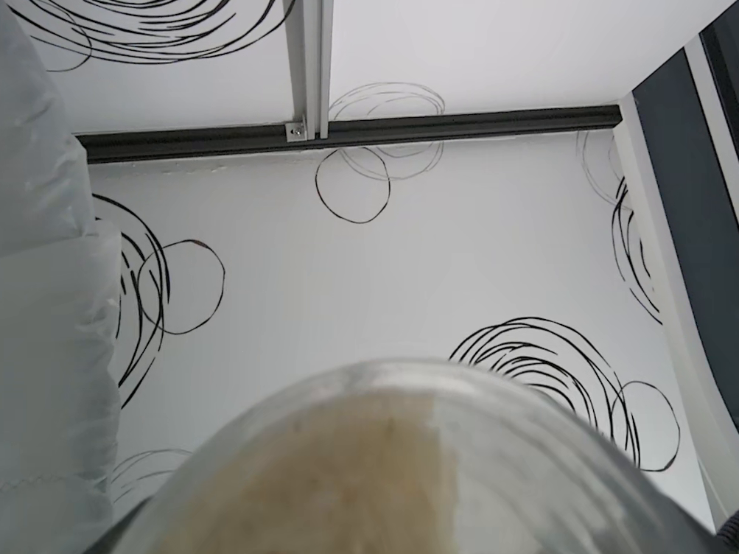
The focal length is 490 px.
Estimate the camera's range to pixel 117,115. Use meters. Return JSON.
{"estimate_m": 0.653}
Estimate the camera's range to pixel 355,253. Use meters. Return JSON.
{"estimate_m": 0.737}
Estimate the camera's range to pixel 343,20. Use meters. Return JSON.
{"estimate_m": 0.521}
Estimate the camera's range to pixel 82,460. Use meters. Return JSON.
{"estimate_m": 0.217}
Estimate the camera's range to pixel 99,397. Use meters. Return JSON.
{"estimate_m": 0.227}
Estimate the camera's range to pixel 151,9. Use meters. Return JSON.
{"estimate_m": 0.480}
